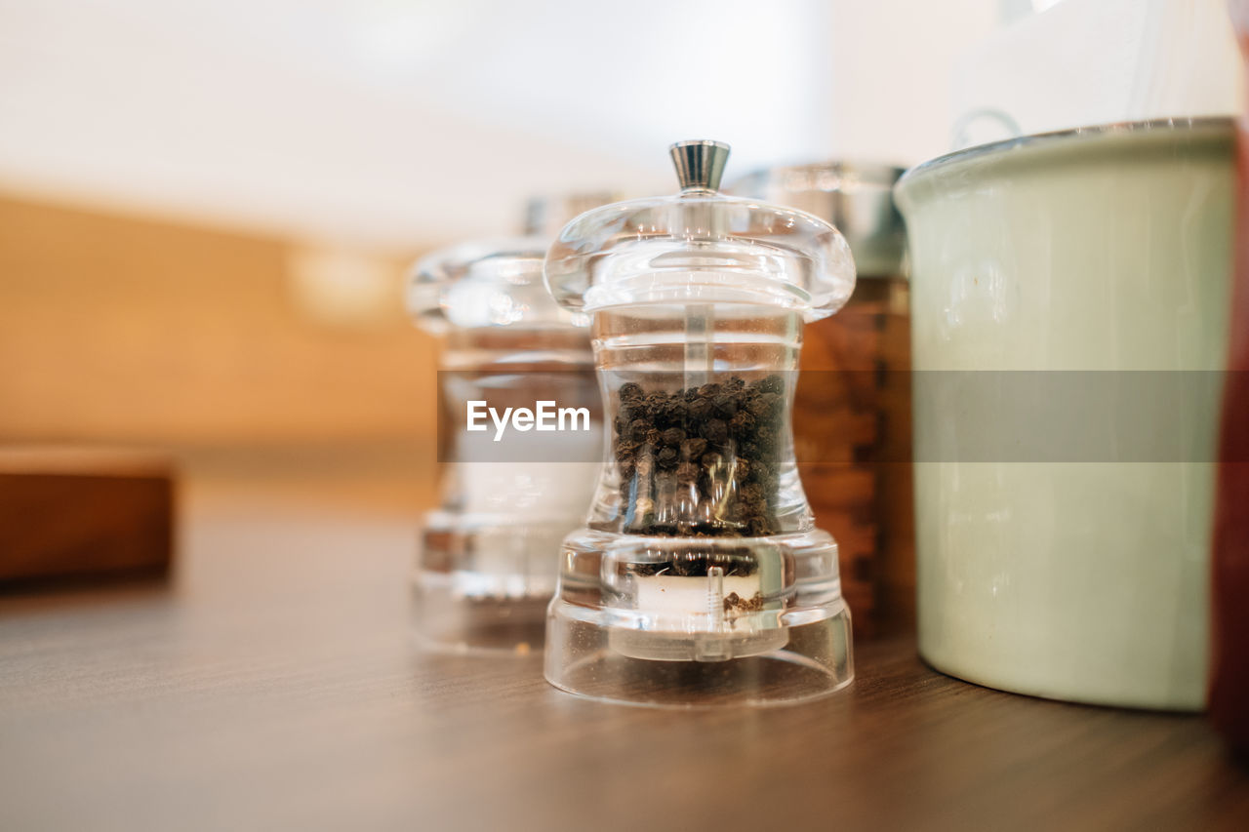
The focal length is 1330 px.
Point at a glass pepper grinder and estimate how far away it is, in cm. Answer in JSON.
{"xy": [700, 452], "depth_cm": 25.2}
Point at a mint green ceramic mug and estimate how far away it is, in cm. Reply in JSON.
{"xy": [1070, 409], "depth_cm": 24.0}
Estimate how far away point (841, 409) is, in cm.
29.8
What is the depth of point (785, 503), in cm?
26.1
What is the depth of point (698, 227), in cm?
25.7
